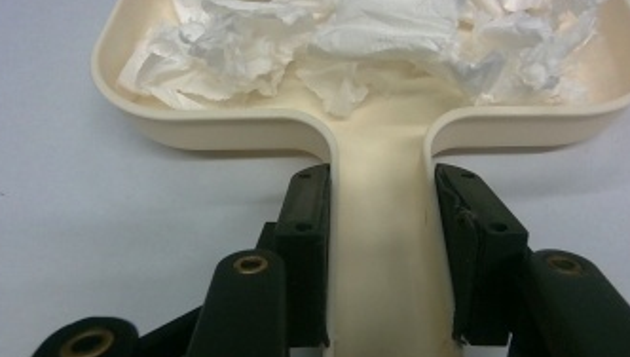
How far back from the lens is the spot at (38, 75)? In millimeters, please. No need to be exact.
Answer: 170 millimeters
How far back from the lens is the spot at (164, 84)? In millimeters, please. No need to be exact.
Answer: 123 millimeters
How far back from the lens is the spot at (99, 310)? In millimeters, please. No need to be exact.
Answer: 114 millimeters
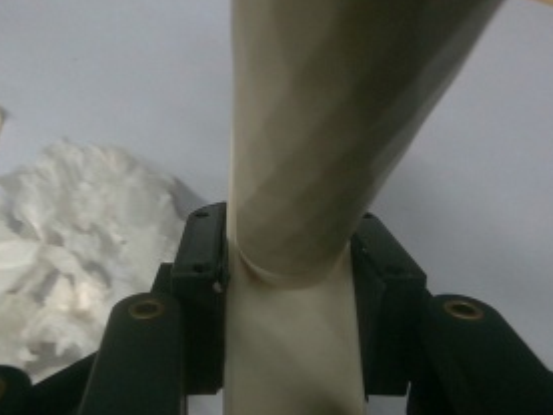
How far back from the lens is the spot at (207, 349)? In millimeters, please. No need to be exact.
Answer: 80 millimeters
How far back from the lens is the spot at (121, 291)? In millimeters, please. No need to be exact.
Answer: 158 millimeters
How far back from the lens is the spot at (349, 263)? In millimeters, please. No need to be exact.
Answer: 91 millimeters
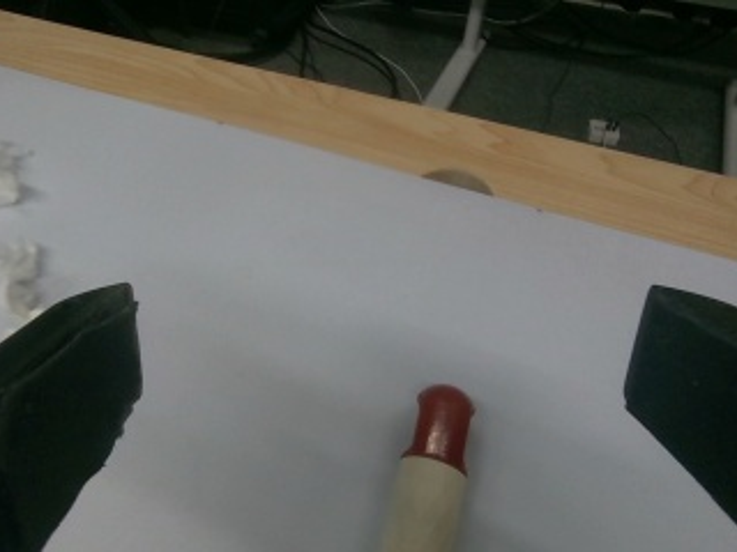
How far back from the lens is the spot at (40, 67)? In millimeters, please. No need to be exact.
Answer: 383 millimeters
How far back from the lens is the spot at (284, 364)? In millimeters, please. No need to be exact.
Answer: 214 millimeters
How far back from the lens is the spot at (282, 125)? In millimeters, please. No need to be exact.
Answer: 349 millimeters
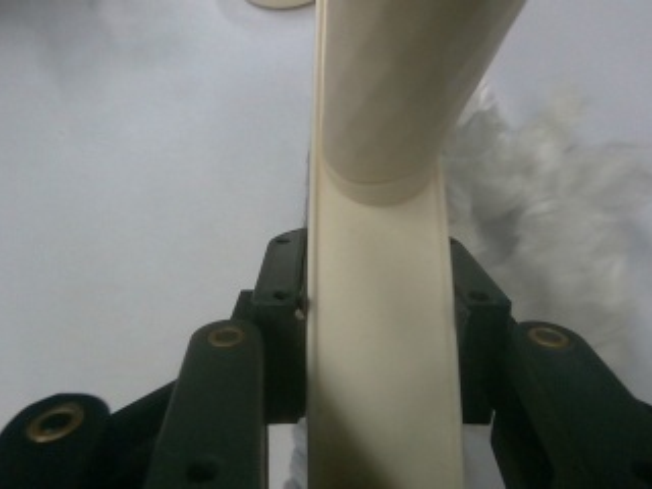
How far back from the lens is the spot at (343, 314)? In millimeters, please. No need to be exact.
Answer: 81 millimeters
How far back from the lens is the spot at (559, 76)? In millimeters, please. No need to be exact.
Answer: 192 millimeters
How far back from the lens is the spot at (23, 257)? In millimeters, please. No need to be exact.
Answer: 186 millimeters
